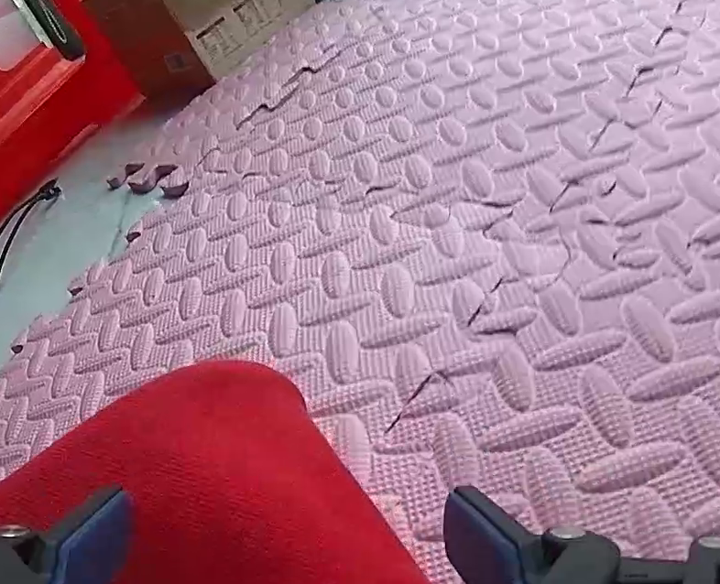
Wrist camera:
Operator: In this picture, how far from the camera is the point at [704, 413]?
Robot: about 195 mm
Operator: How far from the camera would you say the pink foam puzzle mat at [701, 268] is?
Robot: about 239 mm
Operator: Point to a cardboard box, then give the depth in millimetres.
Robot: [197, 3], 597 mm
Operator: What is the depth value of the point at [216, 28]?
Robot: about 619 mm
